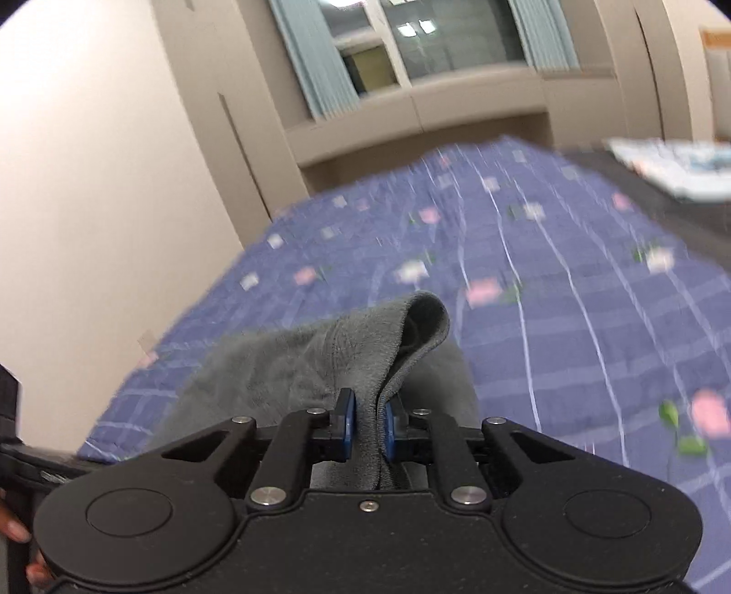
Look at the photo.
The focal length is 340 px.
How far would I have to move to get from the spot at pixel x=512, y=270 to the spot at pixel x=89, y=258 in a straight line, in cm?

about 145.0 centimeters

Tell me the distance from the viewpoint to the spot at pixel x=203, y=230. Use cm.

about 169.2 centimeters

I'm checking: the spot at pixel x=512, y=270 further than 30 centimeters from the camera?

yes

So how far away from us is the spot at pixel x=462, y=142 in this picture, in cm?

about 160.7 centimeters

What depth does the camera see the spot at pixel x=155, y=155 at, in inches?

about 53.4 inches

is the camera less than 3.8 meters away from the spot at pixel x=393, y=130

yes

